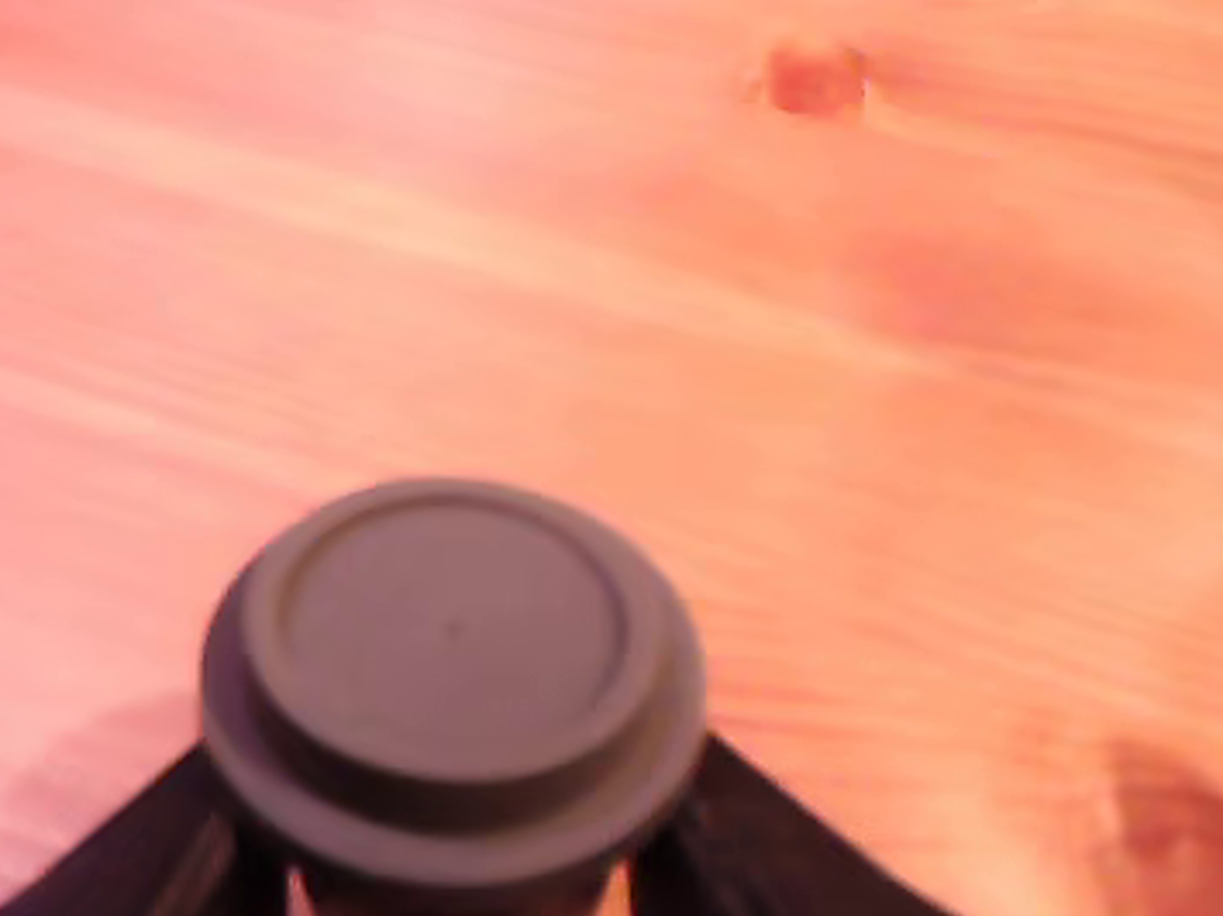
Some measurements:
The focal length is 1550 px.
| the small round flat-rimmed coffee capsule observed depth (millimetres) | 106 |
| breadth of the small round flat-rimmed coffee capsule (millimetres) | 36 |
